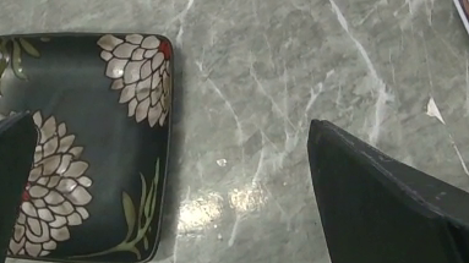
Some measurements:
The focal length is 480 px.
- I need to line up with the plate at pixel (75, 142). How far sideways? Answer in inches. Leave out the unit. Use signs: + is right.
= -3.8
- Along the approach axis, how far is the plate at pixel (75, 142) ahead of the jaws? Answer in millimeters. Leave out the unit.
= 139
